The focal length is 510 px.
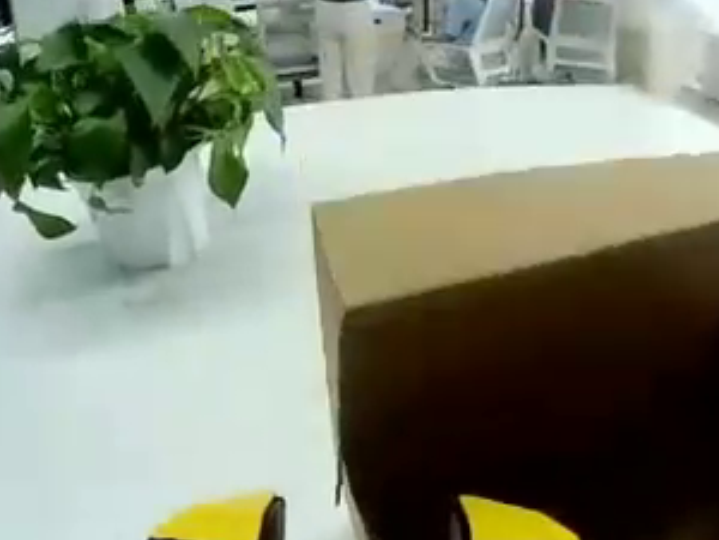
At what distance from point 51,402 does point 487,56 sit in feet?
9.100

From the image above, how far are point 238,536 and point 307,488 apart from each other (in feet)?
0.852

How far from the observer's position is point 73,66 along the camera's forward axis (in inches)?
15.99

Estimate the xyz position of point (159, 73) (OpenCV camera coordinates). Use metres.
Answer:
(-0.179, -0.174, 0.401)

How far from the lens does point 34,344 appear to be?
0.460 m

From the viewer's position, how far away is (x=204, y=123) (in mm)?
496

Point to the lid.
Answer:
(574, 217)

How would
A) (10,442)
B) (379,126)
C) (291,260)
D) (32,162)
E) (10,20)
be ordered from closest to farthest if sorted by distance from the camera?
(10,442)
(32,162)
(291,260)
(379,126)
(10,20)

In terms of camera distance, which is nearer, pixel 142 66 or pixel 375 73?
pixel 142 66

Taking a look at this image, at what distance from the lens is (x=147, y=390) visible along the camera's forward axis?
409 millimetres

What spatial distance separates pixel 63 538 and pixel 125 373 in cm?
17.4

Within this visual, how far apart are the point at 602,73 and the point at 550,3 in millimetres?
566

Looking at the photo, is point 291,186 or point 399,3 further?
point 399,3

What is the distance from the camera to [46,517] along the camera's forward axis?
29.7 cm

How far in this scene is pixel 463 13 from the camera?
2.507 m

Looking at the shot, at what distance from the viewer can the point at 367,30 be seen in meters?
2.597

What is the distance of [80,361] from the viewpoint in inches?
17.29

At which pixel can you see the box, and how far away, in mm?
(636, 466), 306 mm

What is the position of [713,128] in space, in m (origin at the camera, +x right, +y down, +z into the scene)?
(0.809, -0.324, 0.919)
